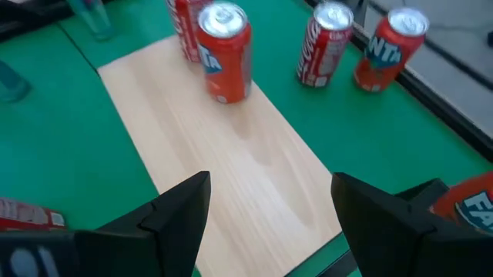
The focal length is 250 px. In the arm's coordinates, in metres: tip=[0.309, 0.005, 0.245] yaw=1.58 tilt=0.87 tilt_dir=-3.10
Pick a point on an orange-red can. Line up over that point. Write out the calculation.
Orange-red can: at (224, 52)
Where the gripper would land: (267, 242)
Gap right in the picture ~ -0.042 m
Gap up in the picture ~ 0.182 m
Picture right, in the arm's axes = (cos(yaw), sin(yaw)) = (cos(1.58), sin(1.58)) = (-0.009, 1.000)
Picture up, in the arm's axes = (-sin(yaw), cos(yaw)) = (-1.000, -0.009)
Move = gap right * picture right + gap up * picture up = -0.042 * (-0.009, 1.000) + 0.182 * (-1.000, -0.009) = (-0.182, -0.044) m
Target = tip + move = (0.309, 0.005) + (-0.182, -0.044) = (0.127, -0.039) m
Distance to move = sqrt((-0.182)**2 + (-0.044)**2) = 0.187 m
Lined up to begin with (within 0.02 m)? 0.187 >= 0.02, so no
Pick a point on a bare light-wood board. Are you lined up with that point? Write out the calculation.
Bare light-wood board: at (223, 161)
Where the gripper would land: (267, 242)
Gap right in the picture ~ -0.054 m
Gap up in the picture ~ 0.102 m
Picture right, in the arm's axes = (cos(yaw), sin(yaw)) = (cos(1.58), sin(1.58)) = (-0.009, 1.000)
Picture up, in the arm's axes = (-sin(yaw), cos(yaw)) = (-1.000, -0.009)
Move = gap right * picture right + gap up * picture up = -0.054 * (-0.009, 1.000) + 0.102 * (-1.000, -0.009) = (-0.102, -0.055) m
Target = tip + move = (0.309, 0.005) + (-0.102, -0.055) = (0.207, -0.050) m
Distance to move = sqrt((-0.102)**2 + (-0.055)**2) = 0.116 m
Lined up (within 0.02 m)? 0.116 >= 0.02, so no
